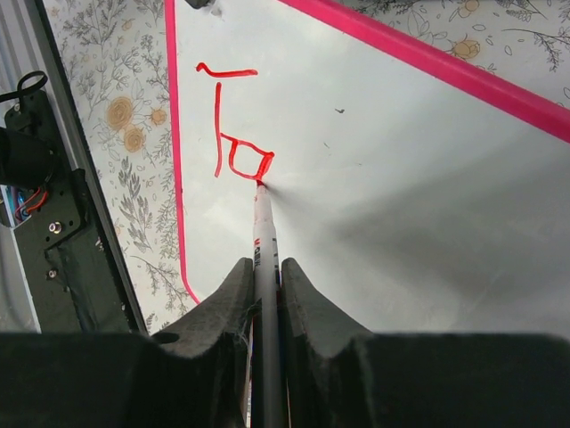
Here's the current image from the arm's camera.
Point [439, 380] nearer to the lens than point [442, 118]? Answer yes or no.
yes
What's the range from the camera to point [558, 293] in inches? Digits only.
5.0
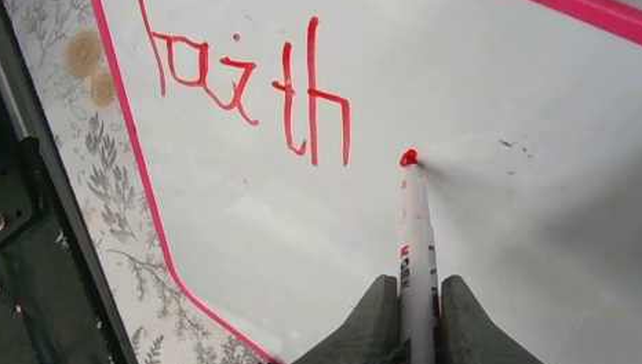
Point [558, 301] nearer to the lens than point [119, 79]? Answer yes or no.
yes
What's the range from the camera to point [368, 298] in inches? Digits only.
4.9
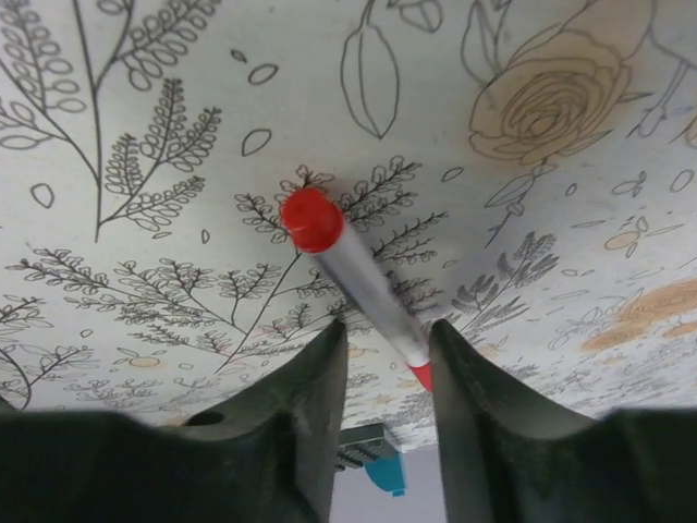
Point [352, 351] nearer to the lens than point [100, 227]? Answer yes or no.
no
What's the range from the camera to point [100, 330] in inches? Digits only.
5.2
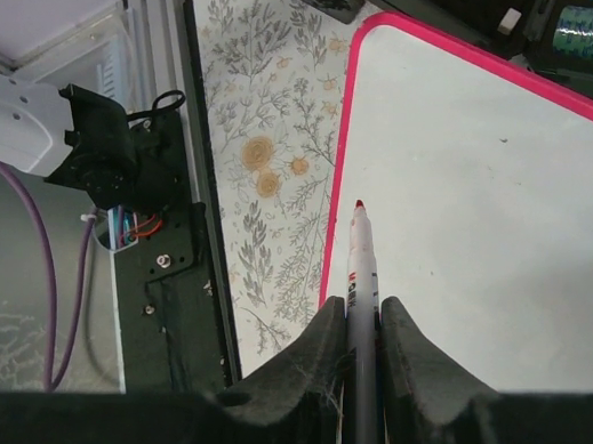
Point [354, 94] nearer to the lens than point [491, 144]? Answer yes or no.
no
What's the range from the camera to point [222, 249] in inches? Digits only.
21.3
